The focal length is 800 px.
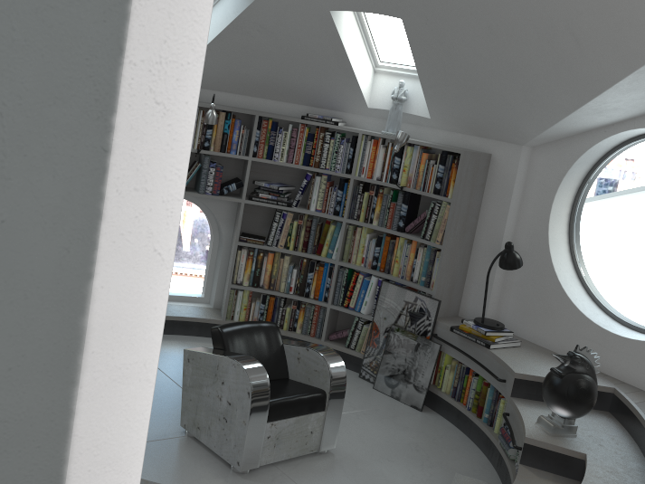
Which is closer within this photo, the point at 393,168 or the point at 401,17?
the point at 401,17

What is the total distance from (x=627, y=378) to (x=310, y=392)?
227 cm

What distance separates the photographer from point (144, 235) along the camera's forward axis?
1.46 m

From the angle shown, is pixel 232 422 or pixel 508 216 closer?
pixel 232 422

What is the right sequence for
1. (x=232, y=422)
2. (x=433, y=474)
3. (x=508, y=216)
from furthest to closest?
(x=508, y=216)
(x=433, y=474)
(x=232, y=422)

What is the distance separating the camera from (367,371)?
6866 mm

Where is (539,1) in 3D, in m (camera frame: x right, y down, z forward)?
(1.23, -1.37, 4.59)

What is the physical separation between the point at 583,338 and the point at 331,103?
2.84 meters

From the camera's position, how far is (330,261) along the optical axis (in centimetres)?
702

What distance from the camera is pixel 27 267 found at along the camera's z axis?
4.39 ft

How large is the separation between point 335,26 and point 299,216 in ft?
5.78

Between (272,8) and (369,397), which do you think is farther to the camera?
(369,397)

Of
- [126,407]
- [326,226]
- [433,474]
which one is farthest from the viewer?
[326,226]

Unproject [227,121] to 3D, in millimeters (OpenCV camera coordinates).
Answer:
(-815, -1033, 6808)

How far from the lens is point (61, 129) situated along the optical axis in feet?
4.30

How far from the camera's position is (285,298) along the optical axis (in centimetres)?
731

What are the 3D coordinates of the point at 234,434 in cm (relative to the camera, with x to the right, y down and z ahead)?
(-53, 116, 487)

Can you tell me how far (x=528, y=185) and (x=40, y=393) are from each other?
5.47m

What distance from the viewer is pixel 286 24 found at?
6.12m

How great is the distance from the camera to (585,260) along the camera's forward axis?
25.6m

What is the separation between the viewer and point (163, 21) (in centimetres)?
137

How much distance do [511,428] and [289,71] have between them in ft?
10.9

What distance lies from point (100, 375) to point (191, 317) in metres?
5.69
